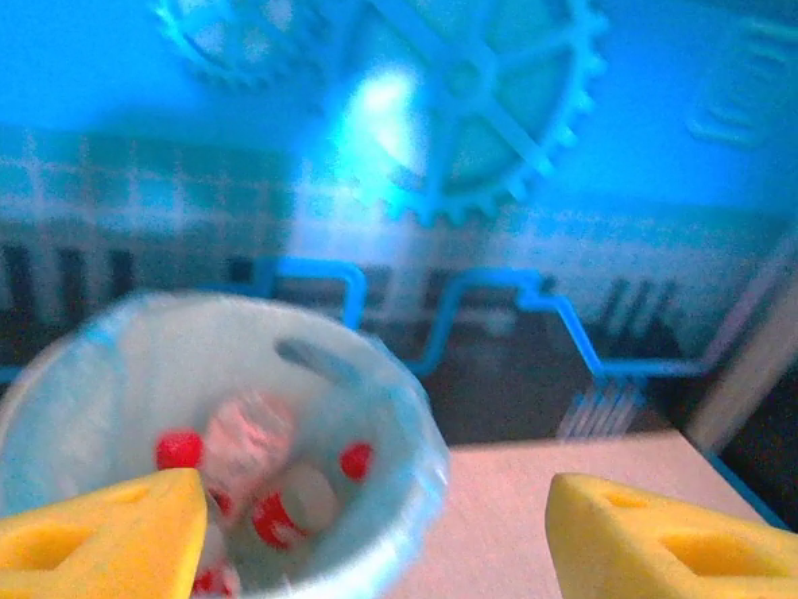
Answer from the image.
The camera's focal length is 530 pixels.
Operator: How far must the arm move sideways so the gripper is aligned with the light-blue bag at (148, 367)? In mm, please.
Robot: Left by 178 millimeters.
Operator: Checking alignment with the red cap at (356, 459): does the arm go left or right?
Robot: Left.
Operator: In gripper-forward terms, how far away is the light-blue bag from the tips? In mm, please.
Robot: 275 millimeters.
Operator: Along the line the hand is pointing, how far ahead of the fingertips does the red cap at (356, 459) lie? In mm, please.
Robot: 247 millimeters.
